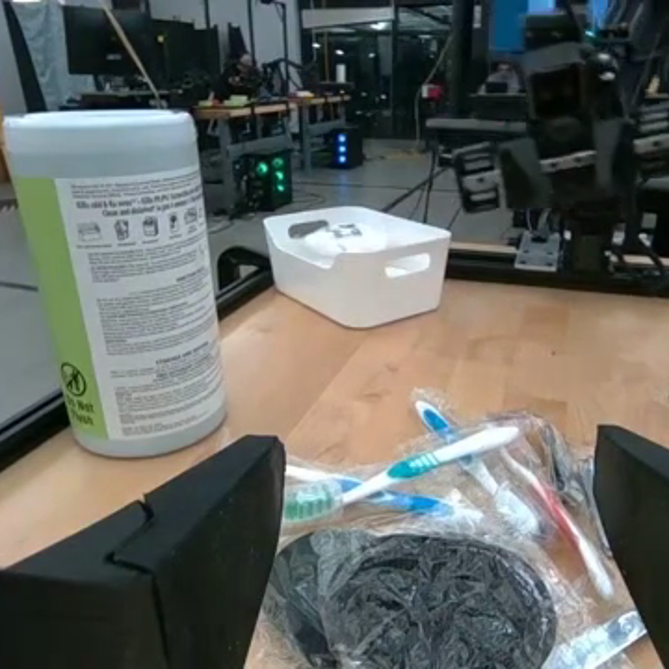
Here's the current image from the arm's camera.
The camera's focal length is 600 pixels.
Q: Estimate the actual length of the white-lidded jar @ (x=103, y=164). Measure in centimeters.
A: 21.1 centimeters
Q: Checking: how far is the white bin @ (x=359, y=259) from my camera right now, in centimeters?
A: 57.5 centimeters
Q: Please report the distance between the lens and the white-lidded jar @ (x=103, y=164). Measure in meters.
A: 0.325 meters
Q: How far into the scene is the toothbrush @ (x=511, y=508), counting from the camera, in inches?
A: 13.1 inches
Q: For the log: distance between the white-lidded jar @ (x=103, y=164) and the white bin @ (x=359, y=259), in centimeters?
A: 28.2 centimeters
